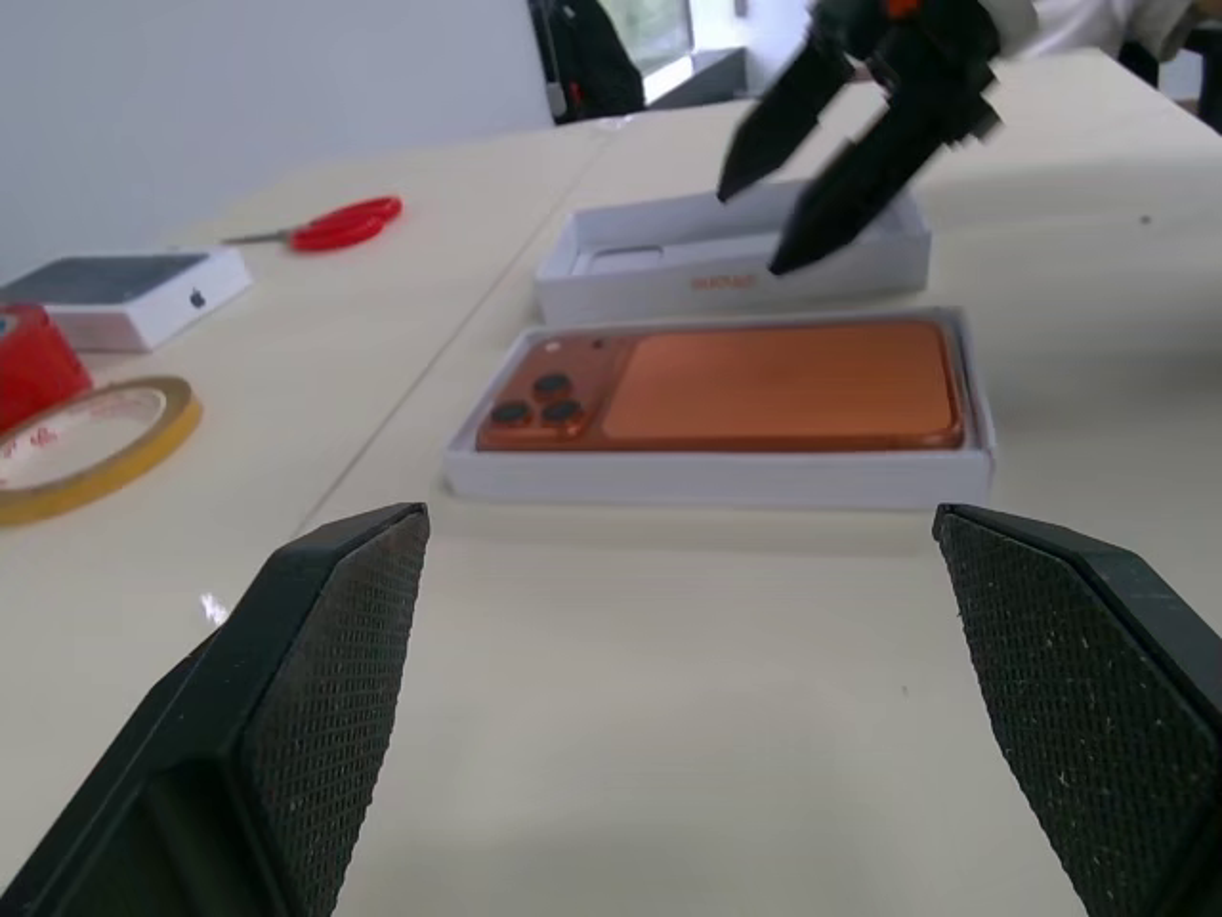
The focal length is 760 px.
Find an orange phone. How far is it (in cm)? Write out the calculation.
Location: (608, 411)
Endpoints: (498, 393), (958, 383)
Span in the image = √((958 - 498)² + (393 - 383)²) = 460 px
True span ≈ 15.8 cm
Depth = focal length · true span / span in the image = 760 · 15.8 / 460 = 26.1 cm
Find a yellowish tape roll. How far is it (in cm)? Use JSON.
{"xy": [86, 447], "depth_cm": 35.9}
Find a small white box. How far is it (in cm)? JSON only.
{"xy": [655, 478], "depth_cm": 24.2}
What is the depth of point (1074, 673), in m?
0.073
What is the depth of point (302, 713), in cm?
6.5
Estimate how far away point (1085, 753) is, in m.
0.071
